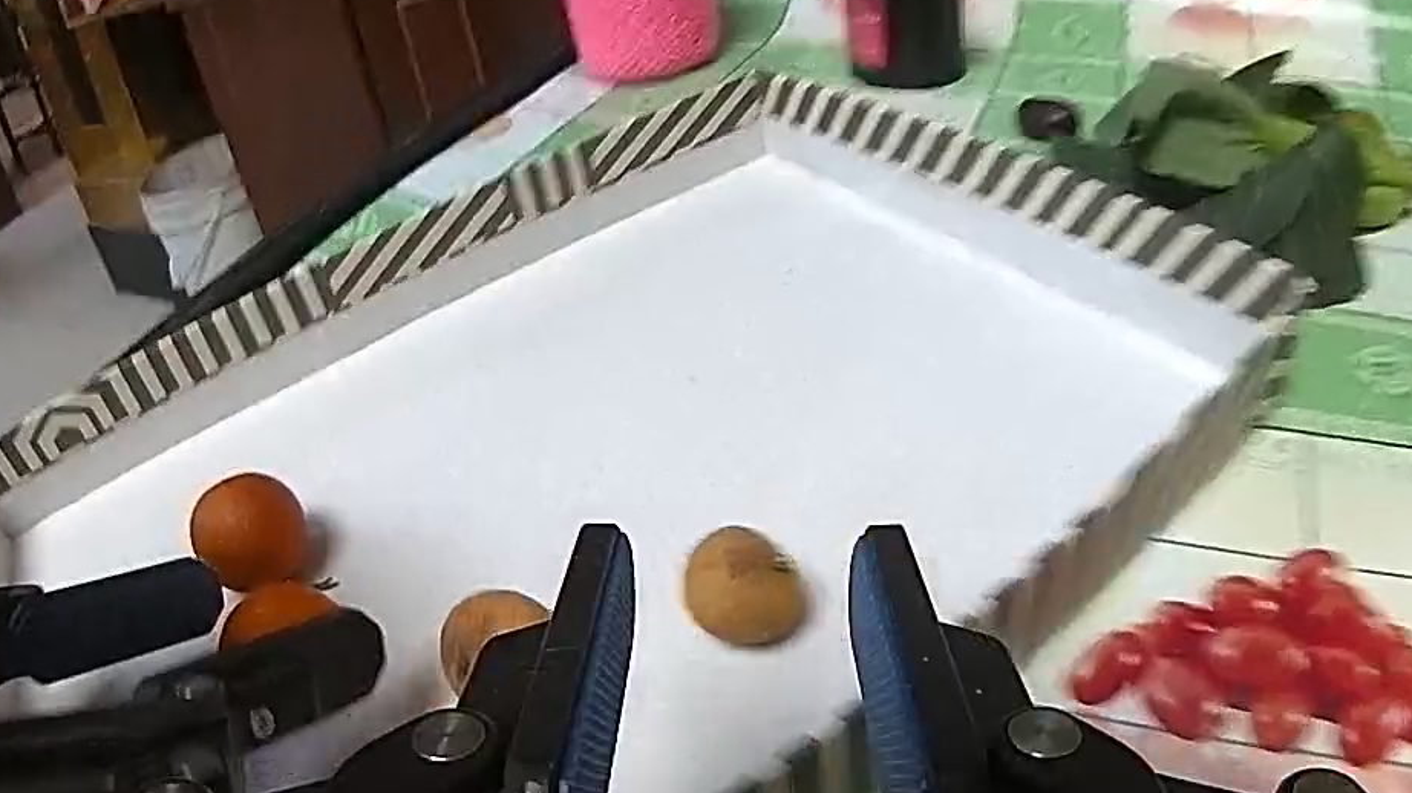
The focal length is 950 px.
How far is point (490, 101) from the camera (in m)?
0.48
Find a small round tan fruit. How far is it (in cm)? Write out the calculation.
Location: (738, 580)
Opposite edges: (696, 544), (787, 635)
Apparent size = sqrt((787 - 696)^2 + (635 - 544)^2) = 129 px
Actual size: about 2.6 cm
Depth = focal length * actual size / apparent size = 950 * 2.6 / 129 = 19.1 cm
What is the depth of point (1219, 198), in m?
0.28
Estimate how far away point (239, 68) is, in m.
1.42
